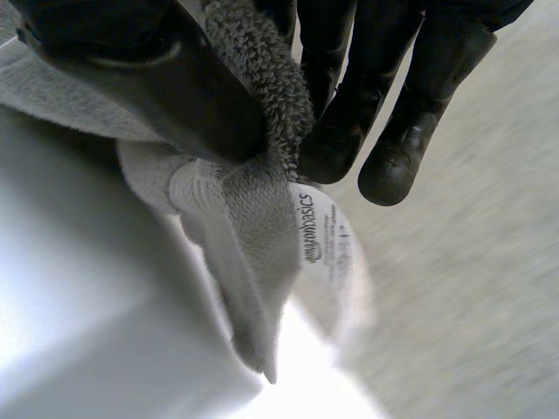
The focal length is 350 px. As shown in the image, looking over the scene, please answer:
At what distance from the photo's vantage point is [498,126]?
504 millimetres

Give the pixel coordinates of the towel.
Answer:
[249,217]

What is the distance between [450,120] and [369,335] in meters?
0.378

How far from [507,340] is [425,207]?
0.235m

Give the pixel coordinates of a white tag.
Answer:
(318, 234)

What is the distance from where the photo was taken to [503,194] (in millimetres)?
509

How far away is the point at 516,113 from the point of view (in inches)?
19.52

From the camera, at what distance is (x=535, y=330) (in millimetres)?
507

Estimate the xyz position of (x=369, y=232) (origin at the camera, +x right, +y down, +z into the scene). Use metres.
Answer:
(0.156, 0.044, 0.579)

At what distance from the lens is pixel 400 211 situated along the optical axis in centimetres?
56.0

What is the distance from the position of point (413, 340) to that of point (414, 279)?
10.2 centimetres

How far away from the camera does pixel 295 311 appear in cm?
59.3

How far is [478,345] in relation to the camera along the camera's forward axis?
535 mm

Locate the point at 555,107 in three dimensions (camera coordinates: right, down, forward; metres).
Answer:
(0.394, -0.139, 0.480)

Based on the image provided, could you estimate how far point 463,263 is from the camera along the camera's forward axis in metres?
0.534

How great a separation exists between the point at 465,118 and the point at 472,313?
11.95 inches
